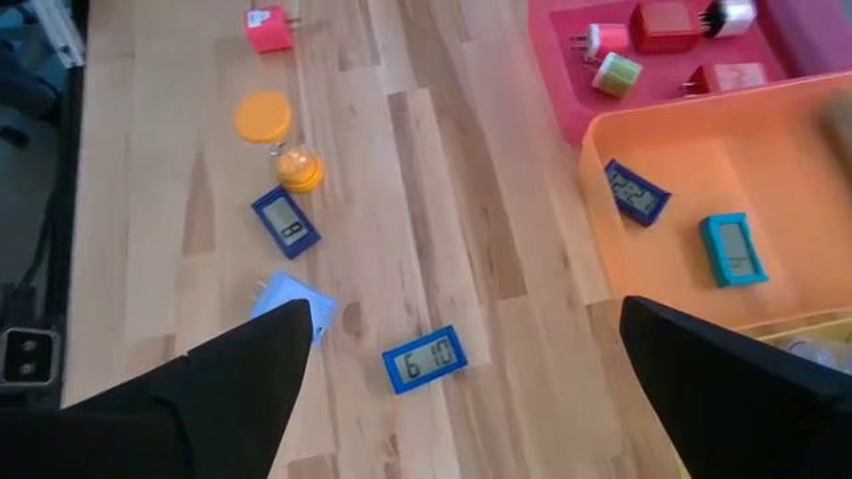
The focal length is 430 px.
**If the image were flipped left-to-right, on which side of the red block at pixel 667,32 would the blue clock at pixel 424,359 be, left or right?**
right

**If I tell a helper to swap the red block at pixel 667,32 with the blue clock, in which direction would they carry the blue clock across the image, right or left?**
right

